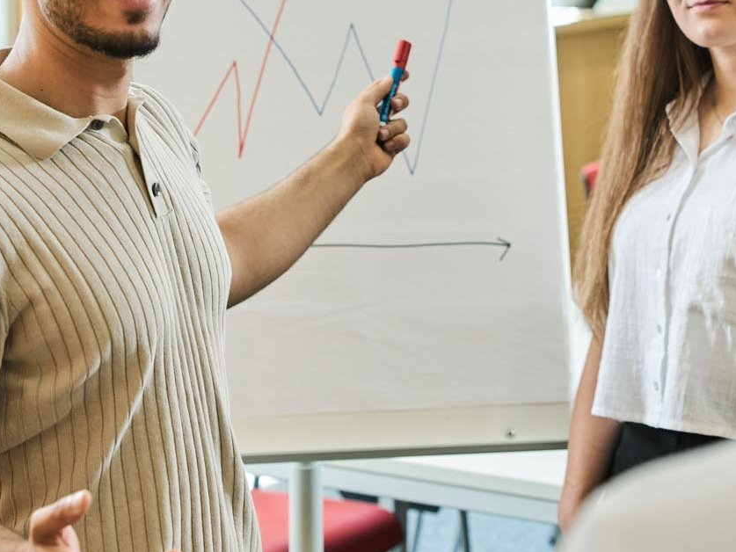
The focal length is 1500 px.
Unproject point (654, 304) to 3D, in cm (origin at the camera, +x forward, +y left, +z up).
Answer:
(223, -43, -4)

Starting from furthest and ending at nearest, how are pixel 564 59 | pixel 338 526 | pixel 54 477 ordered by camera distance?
pixel 564 59 → pixel 338 526 → pixel 54 477

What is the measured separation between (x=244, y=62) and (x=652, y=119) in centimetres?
65

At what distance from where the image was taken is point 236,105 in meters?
2.33

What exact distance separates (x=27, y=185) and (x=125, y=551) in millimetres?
392

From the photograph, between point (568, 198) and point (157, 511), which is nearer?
point (157, 511)

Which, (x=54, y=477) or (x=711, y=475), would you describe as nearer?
(x=711, y=475)

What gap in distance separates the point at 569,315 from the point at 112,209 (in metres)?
0.99

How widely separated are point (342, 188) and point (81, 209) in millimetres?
559

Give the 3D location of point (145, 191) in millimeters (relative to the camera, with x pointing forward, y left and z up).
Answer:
(1657, 246, 94)

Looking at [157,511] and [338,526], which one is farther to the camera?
[338,526]

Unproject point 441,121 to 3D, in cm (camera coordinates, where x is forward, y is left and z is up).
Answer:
(235, -12, 24)

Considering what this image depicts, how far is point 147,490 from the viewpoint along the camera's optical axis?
1.58 m

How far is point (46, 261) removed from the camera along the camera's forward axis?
1.51m

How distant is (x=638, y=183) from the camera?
235 cm

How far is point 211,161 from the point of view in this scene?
233 cm

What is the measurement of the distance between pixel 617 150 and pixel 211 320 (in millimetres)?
930

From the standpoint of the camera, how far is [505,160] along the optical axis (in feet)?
7.75

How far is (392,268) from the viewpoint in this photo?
2345 mm

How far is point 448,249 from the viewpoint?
2351 millimetres

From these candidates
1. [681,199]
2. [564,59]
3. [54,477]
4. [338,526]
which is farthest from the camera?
[564,59]

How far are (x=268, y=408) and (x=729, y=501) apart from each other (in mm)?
1747

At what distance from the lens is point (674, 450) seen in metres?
2.22
